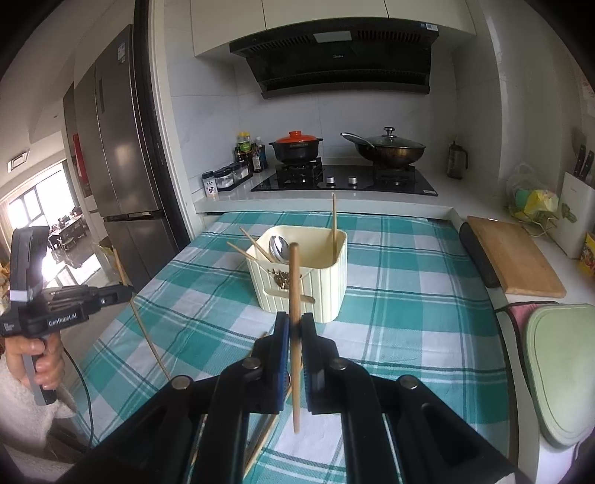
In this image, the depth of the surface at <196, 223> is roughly 97 cm.
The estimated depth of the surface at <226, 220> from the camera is 85 cm.
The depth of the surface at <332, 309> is 39 cm.
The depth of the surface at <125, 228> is 115 cm.
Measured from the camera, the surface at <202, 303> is 48 cm away.
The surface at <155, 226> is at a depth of 102 cm.
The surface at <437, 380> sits 26 cm from the camera.
